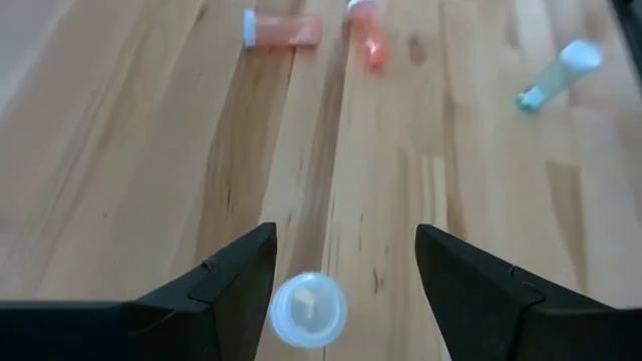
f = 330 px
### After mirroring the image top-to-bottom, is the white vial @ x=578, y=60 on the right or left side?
Right.

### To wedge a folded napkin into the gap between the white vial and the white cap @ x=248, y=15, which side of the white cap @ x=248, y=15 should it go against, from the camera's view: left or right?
Right.

